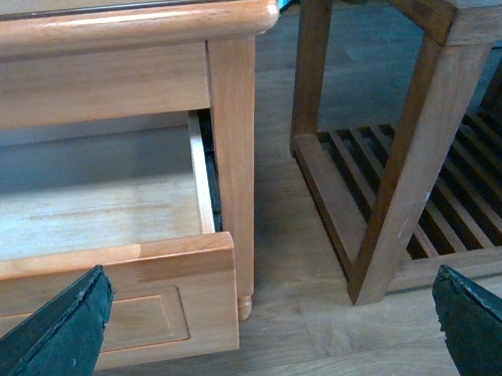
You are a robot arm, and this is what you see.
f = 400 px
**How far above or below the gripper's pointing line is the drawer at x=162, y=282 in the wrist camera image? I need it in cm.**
Down 10.8 cm.

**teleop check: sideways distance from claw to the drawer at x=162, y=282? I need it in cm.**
Left 5.2 cm.

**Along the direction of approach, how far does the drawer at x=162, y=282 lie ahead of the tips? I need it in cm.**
~11.0 cm.

